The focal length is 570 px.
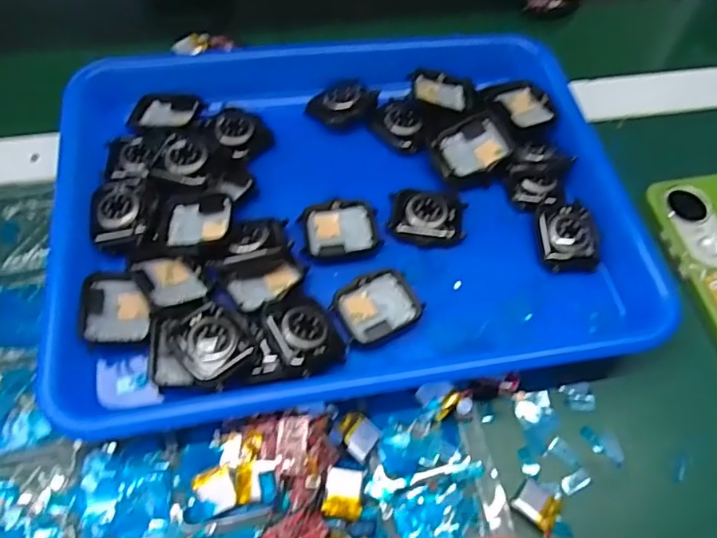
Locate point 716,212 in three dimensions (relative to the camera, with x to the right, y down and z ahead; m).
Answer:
(0.231, -0.036, 0.368)

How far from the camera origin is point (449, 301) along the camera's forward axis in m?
0.323

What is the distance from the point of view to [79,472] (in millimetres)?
279

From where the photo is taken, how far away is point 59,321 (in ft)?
0.928

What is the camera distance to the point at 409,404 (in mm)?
303

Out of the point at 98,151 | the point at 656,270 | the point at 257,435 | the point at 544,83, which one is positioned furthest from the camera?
the point at 544,83

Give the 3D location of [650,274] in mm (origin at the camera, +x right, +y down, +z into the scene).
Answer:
(161, 3, 316)

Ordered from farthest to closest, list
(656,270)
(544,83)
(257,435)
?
(544,83) → (656,270) → (257,435)

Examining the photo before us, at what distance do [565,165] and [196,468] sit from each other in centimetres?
28.1

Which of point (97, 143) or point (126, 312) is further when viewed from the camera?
point (97, 143)

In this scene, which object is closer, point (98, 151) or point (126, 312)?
point (126, 312)

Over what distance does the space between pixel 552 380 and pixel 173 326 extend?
20.8 cm

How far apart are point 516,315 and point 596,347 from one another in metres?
0.045

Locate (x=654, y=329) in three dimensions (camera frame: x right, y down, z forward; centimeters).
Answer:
(15.5, 3.2, 29.9)

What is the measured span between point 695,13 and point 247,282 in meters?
0.858

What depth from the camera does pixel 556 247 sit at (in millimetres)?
333

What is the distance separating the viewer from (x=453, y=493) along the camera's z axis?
0.934ft

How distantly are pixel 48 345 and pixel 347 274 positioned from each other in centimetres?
15.6

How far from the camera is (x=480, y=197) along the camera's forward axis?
35.2 cm

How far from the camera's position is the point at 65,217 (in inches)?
12.17

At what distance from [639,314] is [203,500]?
0.248 meters

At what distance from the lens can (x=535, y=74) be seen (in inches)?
15.87

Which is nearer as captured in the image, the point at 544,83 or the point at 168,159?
the point at 168,159
